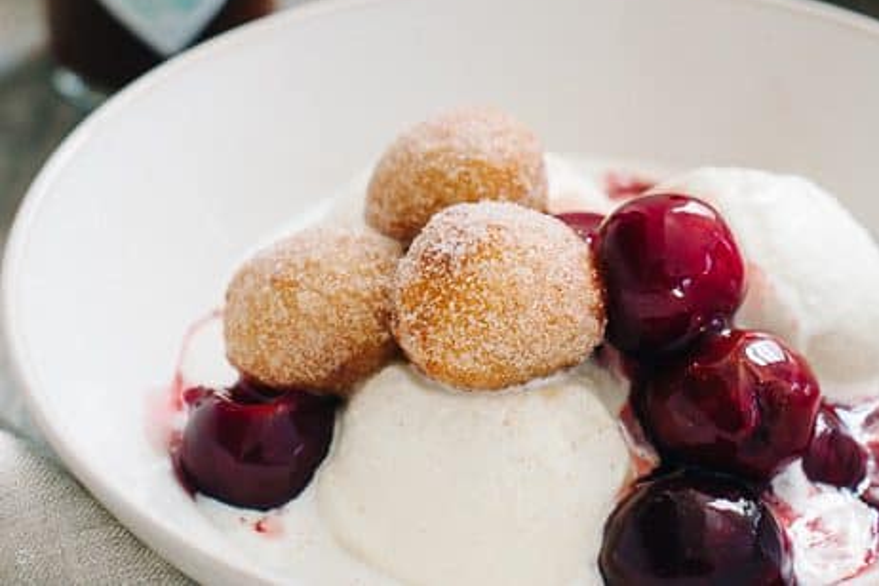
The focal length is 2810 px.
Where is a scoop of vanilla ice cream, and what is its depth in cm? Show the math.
Location: (476, 480)
Edge pixels: (320, 484), (628, 472)
Size in pixels = √((628 − 320)² + (484 − 472)²) = 308 px
Actual size ≈ 4.6 cm
Depth = focal length × actual size ÷ size in pixels = 2810 × 4.6 ÷ 308 = 42.0 cm
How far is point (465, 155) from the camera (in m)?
0.45
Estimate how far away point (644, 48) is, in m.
0.53
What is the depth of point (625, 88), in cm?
52.8
